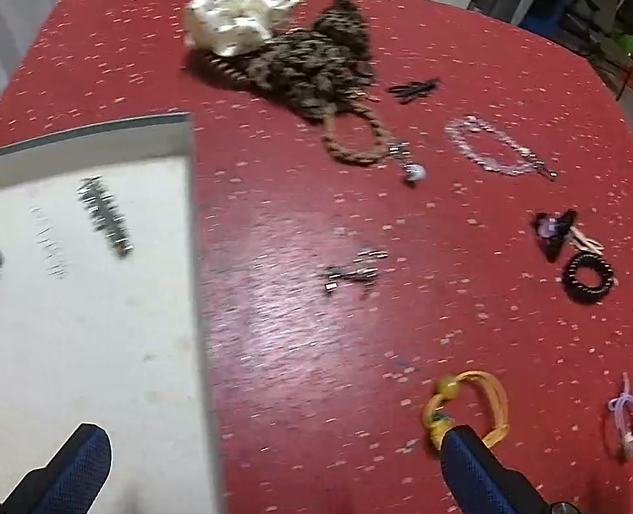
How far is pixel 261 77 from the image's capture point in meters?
0.279

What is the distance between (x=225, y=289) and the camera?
22.0 cm

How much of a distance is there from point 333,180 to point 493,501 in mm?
223

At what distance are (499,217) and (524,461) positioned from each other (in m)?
0.175

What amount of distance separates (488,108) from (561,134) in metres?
0.100

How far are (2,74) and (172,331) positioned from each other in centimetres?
59.5

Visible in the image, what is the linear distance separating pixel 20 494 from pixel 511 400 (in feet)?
0.840

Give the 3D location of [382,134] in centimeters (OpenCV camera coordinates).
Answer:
(5.1, -9.3, 29.0)

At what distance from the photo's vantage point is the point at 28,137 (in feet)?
0.805

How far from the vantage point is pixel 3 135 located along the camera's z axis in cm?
24.3

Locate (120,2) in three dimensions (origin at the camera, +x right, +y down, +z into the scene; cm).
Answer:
(-20.7, -29.9, 34.5)

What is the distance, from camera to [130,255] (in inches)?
8.44

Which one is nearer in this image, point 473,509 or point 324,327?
point 473,509

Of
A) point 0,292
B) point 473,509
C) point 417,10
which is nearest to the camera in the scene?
point 473,509

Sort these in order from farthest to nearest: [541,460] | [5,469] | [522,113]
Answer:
[522,113], [541,460], [5,469]

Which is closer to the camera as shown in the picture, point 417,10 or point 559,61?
point 417,10

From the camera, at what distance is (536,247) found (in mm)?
280

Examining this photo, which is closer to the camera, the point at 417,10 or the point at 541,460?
the point at 541,460

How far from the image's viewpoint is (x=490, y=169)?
0.304 metres

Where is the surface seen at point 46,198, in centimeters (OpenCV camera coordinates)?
(-17.7, -4.6, 22.1)

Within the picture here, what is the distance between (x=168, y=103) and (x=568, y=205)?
1.147 ft

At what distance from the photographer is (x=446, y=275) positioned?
0.824 ft

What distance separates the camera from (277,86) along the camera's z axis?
0.283 m
